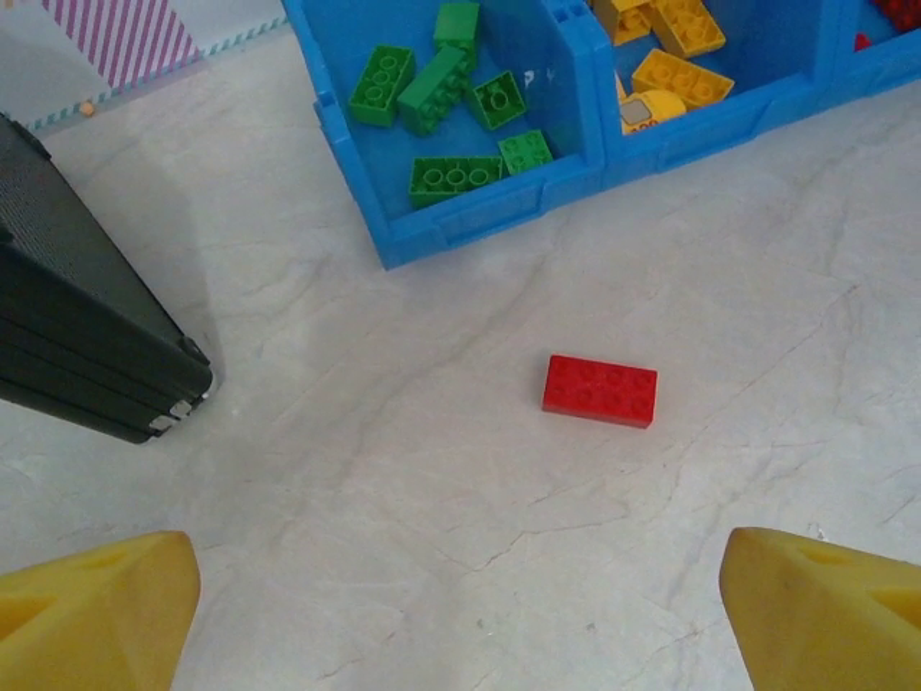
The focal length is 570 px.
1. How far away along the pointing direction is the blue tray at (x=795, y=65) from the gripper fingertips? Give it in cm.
About 33.0 centimeters
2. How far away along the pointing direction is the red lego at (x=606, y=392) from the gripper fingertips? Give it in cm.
About 22.1 centimeters
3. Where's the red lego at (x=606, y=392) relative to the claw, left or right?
Right
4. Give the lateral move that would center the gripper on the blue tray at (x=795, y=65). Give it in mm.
Right 218 millimeters
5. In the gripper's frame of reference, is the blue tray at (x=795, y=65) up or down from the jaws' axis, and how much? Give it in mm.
Up 78 millimeters
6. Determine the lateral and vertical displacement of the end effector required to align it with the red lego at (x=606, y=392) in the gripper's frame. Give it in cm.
Right 9.1 centimeters and down 9.8 centimeters
